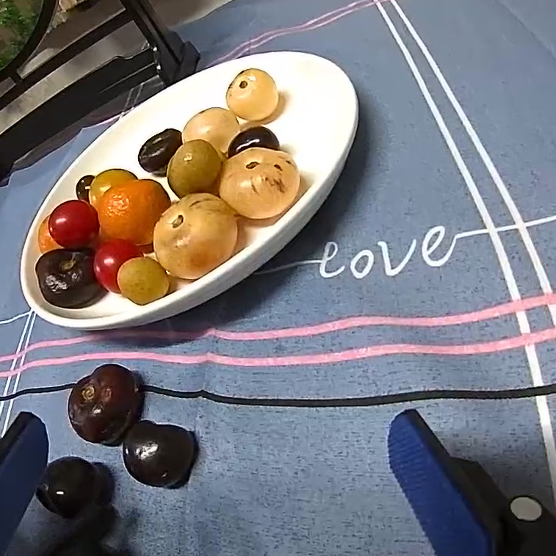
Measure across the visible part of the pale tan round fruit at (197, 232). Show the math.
Real size: about 4.5 cm
Opposite edges: (158, 260), (231, 210)
Size in pixels = sqrt((231 - 158)^2 + (260 - 210)^2) = 88 px
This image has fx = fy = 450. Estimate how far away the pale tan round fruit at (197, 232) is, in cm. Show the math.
Depth = focal length * real size / size in pixels = 450 * 4.5 / 88 = 23.0 cm
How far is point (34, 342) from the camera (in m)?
0.294
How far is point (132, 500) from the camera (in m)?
0.187
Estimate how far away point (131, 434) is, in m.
0.186
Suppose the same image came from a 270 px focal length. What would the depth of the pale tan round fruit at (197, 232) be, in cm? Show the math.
Depth = focal length * real size / size in pixels = 270 * 4.5 / 88 = 13.8 cm
